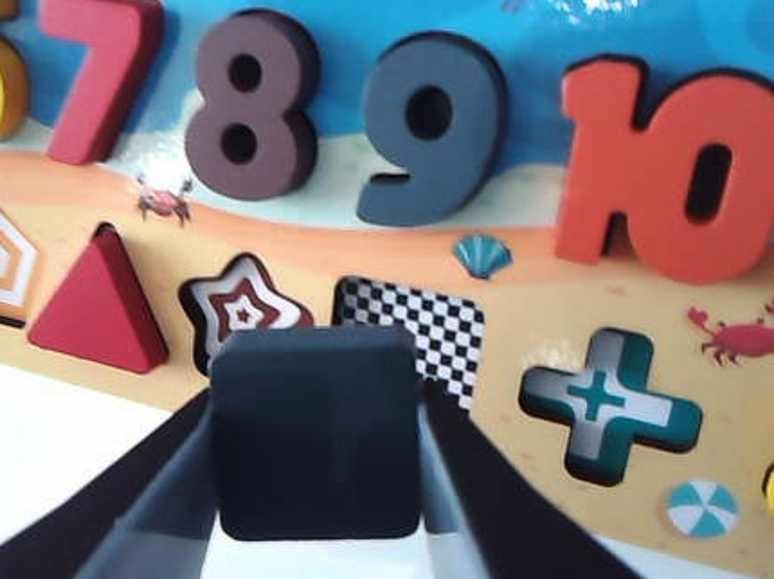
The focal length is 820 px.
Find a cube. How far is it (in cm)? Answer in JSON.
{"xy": [317, 434], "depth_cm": 12.8}
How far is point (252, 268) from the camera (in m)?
0.193
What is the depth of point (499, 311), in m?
0.170
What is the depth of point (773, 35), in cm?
14.1
